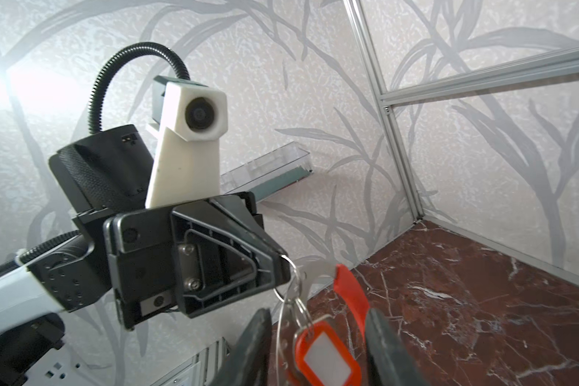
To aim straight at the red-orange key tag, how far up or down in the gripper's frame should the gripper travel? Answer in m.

0.030 m down

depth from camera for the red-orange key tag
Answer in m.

0.110 m

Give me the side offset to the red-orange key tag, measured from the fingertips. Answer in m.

0.006 m right

